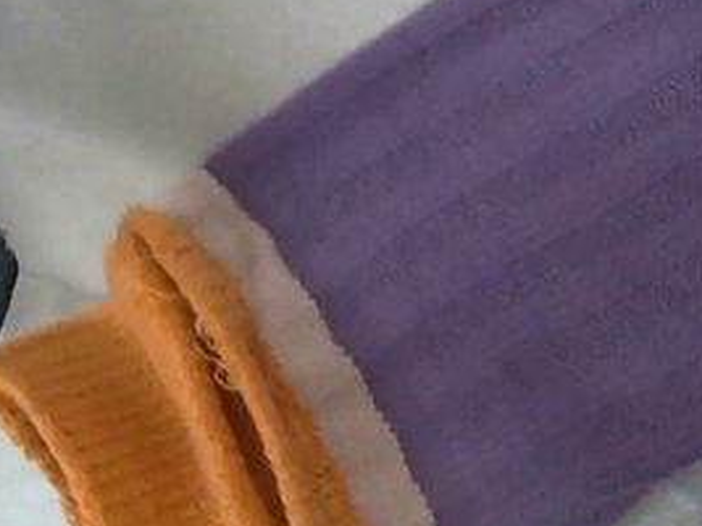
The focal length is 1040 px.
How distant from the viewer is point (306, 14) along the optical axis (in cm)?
19.5

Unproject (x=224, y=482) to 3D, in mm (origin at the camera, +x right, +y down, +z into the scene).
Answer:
(-18, 32, 158)

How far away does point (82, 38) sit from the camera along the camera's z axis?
8.34 inches

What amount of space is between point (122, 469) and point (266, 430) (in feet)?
0.095

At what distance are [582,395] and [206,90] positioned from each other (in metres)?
0.091

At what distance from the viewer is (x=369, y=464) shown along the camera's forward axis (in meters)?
0.179

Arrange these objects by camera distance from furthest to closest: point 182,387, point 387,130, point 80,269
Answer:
point 80,269 > point 387,130 > point 182,387

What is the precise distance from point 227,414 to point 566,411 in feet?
0.178

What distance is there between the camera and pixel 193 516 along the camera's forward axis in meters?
0.177

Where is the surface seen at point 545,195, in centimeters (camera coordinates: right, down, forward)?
(3.3, -1.2, 17.5)

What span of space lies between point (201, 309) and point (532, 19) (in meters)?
0.074

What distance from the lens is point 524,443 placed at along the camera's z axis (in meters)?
0.170

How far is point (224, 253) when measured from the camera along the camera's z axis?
0.192m

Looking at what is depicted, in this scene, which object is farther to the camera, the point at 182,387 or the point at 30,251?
the point at 30,251

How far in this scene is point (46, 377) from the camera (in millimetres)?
177

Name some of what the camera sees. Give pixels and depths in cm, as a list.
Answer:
- orange cuff (193, 511): 17.7 cm

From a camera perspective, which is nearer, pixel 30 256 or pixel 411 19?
pixel 411 19

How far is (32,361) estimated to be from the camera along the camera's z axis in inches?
7.03
